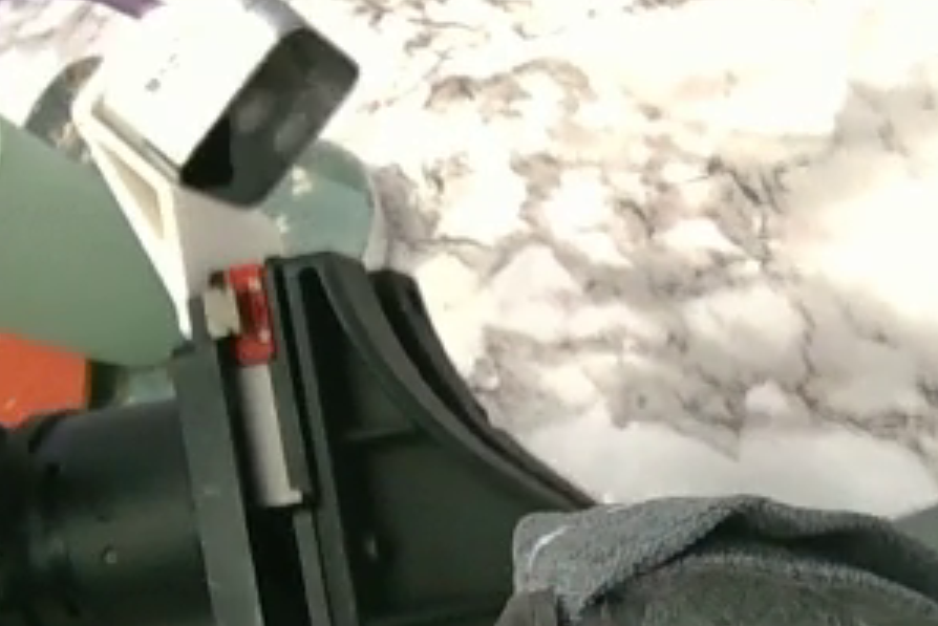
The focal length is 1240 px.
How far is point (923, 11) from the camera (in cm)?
37.0
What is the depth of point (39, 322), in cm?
47.0
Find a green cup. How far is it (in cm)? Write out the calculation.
Position in the image: (7, 234)
Edges: (13, 330), (74, 162)
Span in pixels = √((74 − 13)² + (330 − 162)²) = 179 px
Physical span ≈ 6.8 cm
Depth = focal length × physical span ÷ span in pixels = 1240 × 6.8 ÷ 179 = 47.1 cm
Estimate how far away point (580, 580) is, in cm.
14.6
